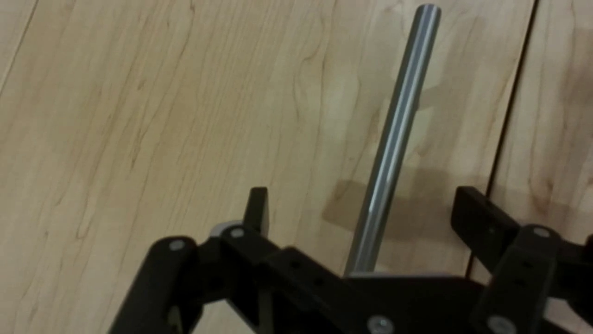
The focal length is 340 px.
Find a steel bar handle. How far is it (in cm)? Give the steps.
Position in the image: (394, 139)
Endpoints: (380, 138), (406, 144)
Size in pixels = √((406 - 380)² + (144 - 138)²) = 27 px
True size ≈ 1.1 cm
Depth = focal length × true size / size in pixels = 340 × 1.1 / 27 = 13.9 cm
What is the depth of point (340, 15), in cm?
20.5
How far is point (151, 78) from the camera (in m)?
0.24
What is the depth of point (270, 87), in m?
0.21
